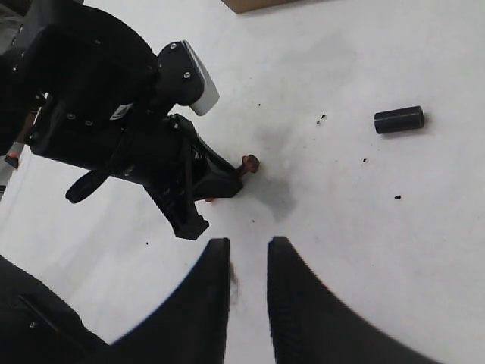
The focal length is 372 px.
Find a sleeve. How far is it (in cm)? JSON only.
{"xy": [399, 118], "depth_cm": 29.5}
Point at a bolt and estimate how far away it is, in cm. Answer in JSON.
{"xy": [249, 160], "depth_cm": 36.8}
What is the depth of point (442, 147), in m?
0.288
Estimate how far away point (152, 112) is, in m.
0.267
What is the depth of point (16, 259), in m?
0.598
